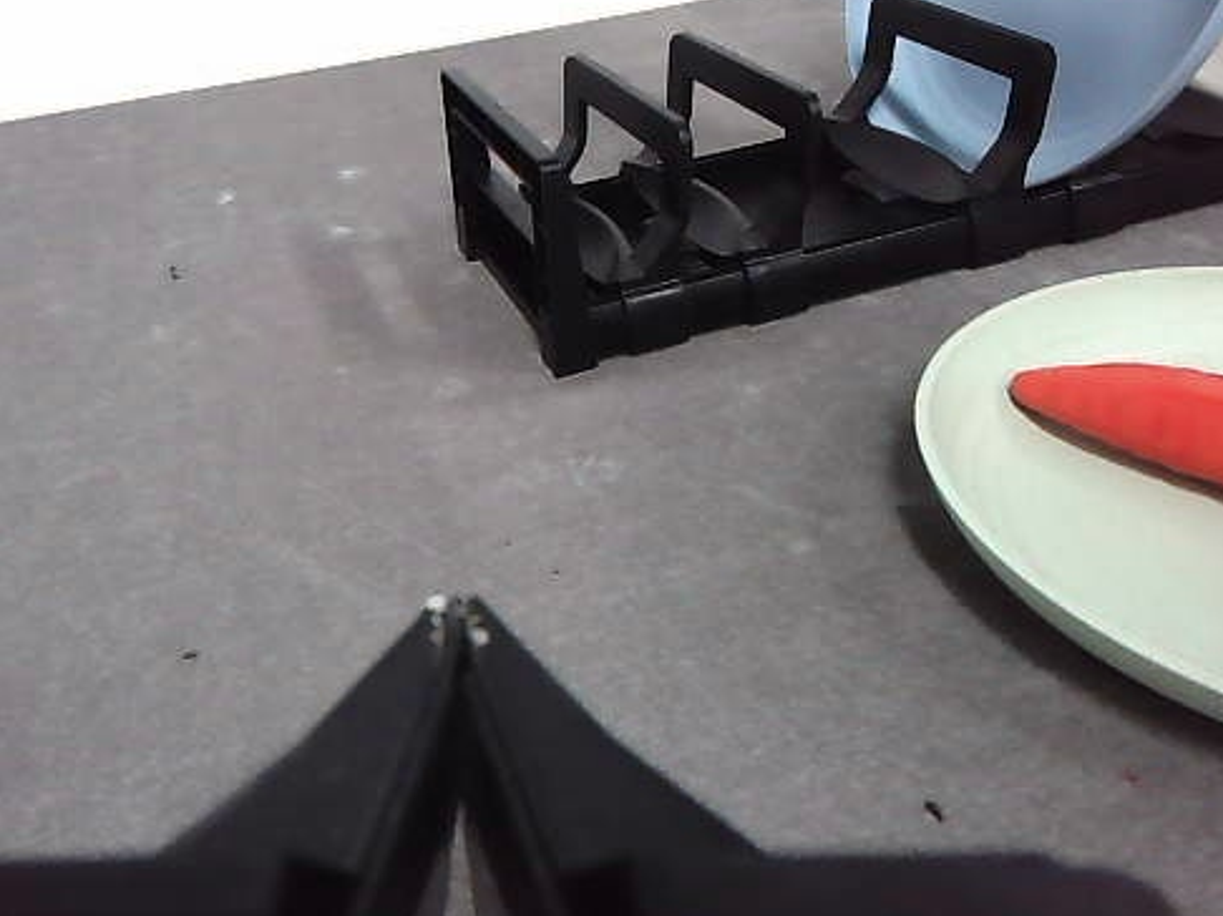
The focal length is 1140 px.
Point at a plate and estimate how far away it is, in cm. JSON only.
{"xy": [1123, 554], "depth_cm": 29.2}
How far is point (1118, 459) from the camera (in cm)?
32.3
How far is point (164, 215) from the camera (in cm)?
55.7
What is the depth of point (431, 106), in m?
0.656
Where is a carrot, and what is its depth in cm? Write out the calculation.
Pixel: (1173, 418)
Edges: (1123, 448), (1140, 364)
Apparent size = √((1140 − 1123)² + (448 − 364)²) = 86 px
Real size ≈ 2.4 cm
Depth = focal length × real size ÷ apparent size = 1140 × 2.4 ÷ 86 = 31.8 cm
